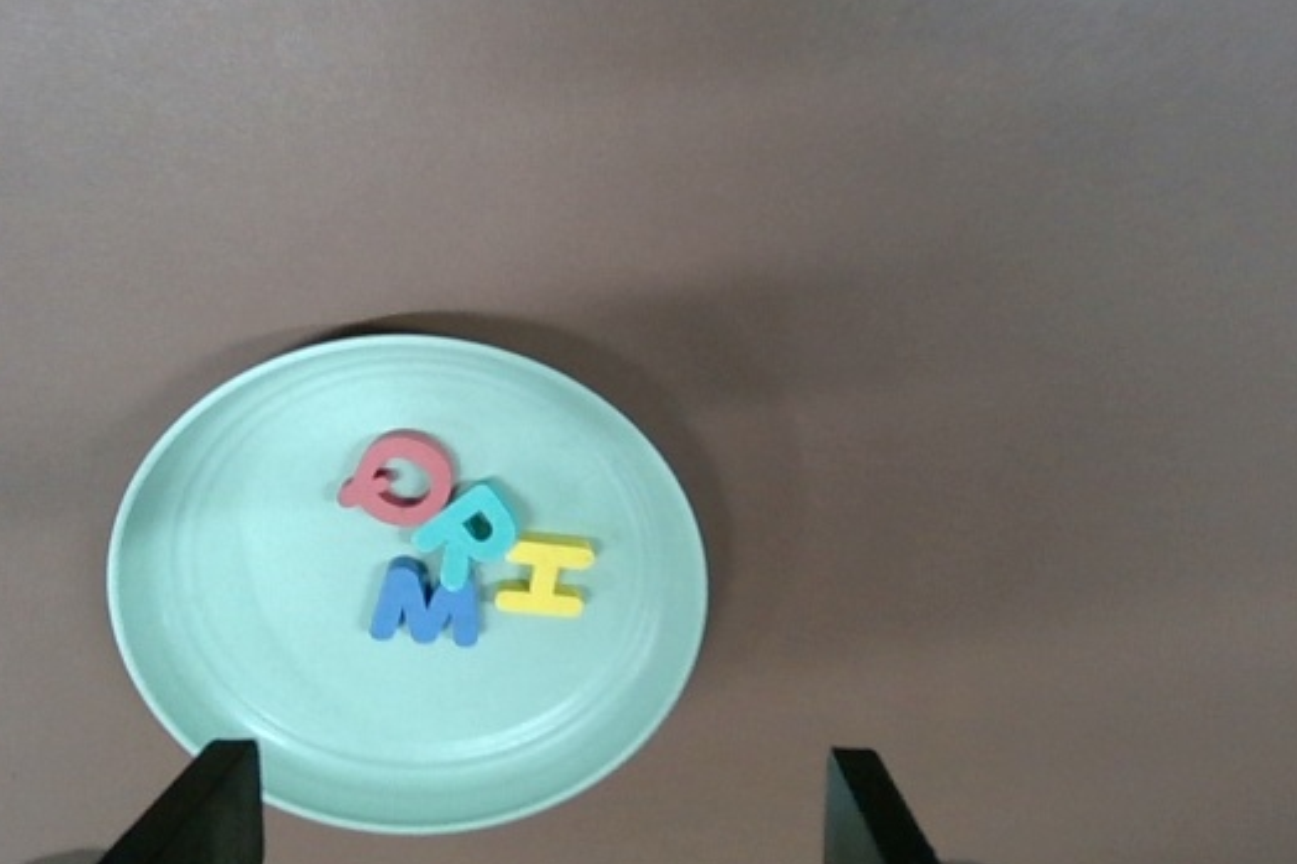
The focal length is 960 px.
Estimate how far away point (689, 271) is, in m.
0.313
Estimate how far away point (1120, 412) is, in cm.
34.9
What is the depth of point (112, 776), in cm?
37.3
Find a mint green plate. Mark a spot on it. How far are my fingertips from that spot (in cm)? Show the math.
Where the fingertips would meet: pixel (546, 797), depth ~ 16.4 cm
Mint green plate: pixel (243, 578), depth ~ 33.9 cm
Ahead = object depth - fingertip depth = 33.9 - 16.4 = 17.5 cm
Right of the fingertips ~ -11.8 cm
Down from the fingertips ~ -1.1 cm
Total distance = sqrt(ahead**2 + right**2 + down**2) = sqrt(17.5**2 + (-11.8)**2 + (-1.1)**2) = 21.1 cm
